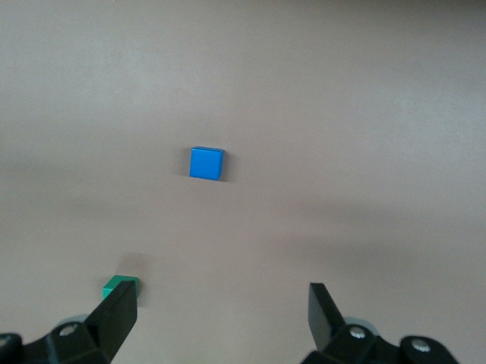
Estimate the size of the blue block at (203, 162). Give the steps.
Real size: about 5.4 cm
Edge pixels: (191, 161), (222, 165)
Apparent size = sqrt((222 - 191)^2 + (165 - 161)^2) = 31 px
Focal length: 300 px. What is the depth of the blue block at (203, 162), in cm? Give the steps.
Distance = focal length * real size / apparent size = 300 * 5.4 / 31 = 52.3 cm
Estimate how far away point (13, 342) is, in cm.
10.5
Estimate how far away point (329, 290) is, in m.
0.59
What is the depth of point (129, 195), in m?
0.56
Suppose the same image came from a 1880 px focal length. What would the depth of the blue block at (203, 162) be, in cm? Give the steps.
Distance = focal length * real size / apparent size = 1880 * 5.4 / 31 = 327.5 cm
